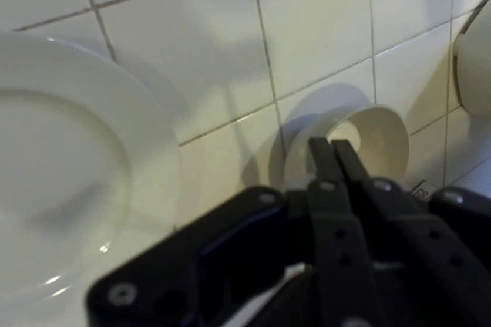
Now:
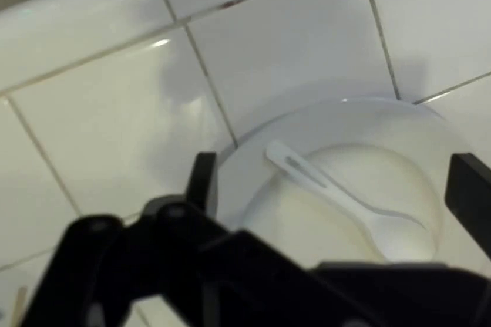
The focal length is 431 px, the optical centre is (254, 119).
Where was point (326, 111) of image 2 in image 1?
out of view
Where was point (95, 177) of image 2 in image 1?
out of view
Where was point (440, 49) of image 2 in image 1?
out of view
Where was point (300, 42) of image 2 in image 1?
out of view
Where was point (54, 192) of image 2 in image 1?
out of view
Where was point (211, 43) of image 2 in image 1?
out of view
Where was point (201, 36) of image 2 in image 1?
out of view
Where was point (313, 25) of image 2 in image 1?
out of view
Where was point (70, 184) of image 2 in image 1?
out of view
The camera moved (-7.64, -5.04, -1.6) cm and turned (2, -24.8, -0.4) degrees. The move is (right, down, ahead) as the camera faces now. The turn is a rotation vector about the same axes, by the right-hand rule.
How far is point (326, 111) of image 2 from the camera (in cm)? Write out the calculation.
In image 1: out of view, so can't triangulate
Depth by eye ≈ 28.2 cm
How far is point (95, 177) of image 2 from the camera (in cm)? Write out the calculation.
In image 1: out of view, so can't triangulate
Depth by eye ≈ 27.4 cm
